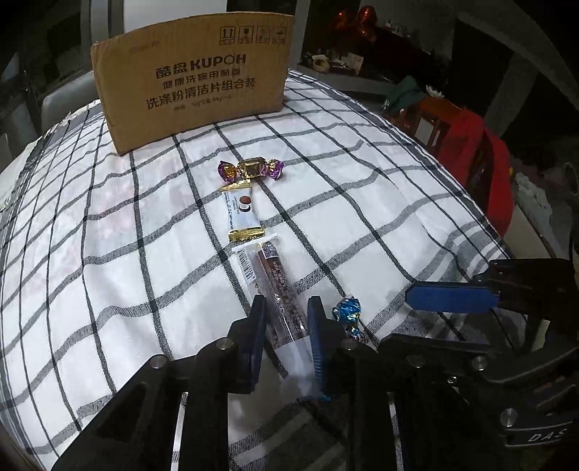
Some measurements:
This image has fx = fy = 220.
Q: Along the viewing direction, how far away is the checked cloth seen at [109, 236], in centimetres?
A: 14.3 centimetres
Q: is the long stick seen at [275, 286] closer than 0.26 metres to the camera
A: yes
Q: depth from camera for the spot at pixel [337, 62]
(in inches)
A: 68.6 inches
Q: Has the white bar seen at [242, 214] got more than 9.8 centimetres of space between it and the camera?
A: yes
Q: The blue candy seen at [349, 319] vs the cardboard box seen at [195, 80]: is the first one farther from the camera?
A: no
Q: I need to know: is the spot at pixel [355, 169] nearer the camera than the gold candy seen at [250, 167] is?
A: no
